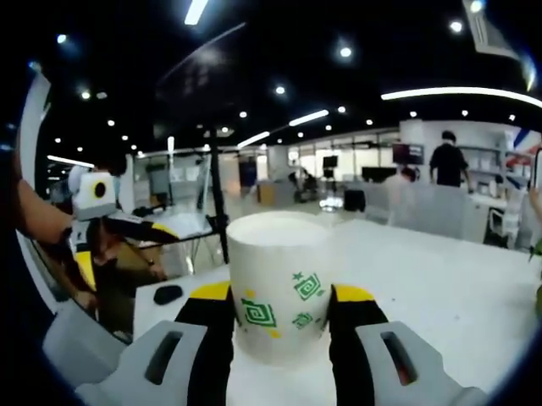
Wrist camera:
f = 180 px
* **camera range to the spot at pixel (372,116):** 13 ft
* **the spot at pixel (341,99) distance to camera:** 11 ft
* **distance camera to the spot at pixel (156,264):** 3 ft
